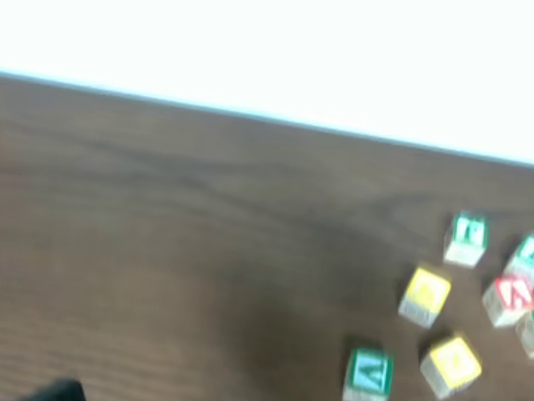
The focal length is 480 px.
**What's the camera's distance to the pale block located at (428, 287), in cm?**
Roughly 39.1 centimetres.

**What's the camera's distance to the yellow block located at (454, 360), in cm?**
Roughly 35.8 centimetres.

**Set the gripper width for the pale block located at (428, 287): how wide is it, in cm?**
Roughly 3.1 centimetres.

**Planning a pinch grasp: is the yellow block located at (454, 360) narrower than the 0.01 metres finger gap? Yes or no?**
No.

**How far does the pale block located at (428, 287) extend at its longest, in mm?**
Roughly 45 millimetres.

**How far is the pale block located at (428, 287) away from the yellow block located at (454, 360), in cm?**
Roughly 6.2 centimetres.

